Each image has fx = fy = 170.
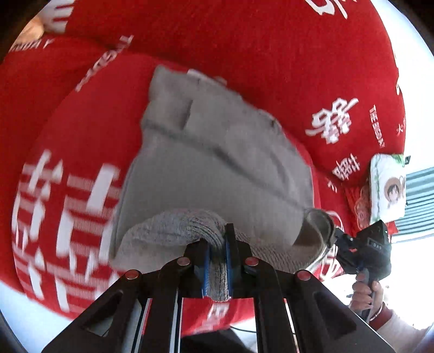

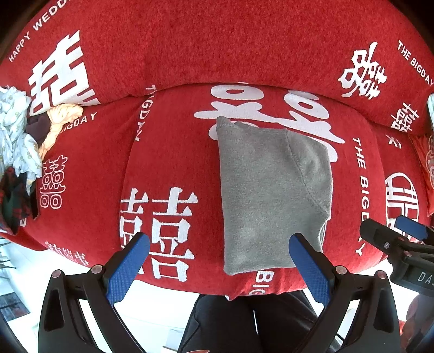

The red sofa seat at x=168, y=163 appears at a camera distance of 34.7 centimeters.
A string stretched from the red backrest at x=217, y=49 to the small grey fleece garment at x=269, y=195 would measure 31.4 centimeters.
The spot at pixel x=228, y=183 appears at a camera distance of 28.0 centimeters.
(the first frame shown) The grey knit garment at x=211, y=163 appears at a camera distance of 24.9 centimeters.
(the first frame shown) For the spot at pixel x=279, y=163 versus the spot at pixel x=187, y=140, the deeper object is the spot at pixel x=279, y=163.
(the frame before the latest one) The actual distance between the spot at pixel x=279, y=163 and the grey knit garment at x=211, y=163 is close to 17.9 centimeters.
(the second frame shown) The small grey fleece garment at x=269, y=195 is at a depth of 27.4 centimeters.
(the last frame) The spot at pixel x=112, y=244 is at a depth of 33.4 centimeters.
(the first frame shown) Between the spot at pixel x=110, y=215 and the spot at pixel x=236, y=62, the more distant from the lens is the spot at pixel x=236, y=62.
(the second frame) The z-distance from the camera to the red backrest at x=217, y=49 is 26.6 centimeters.
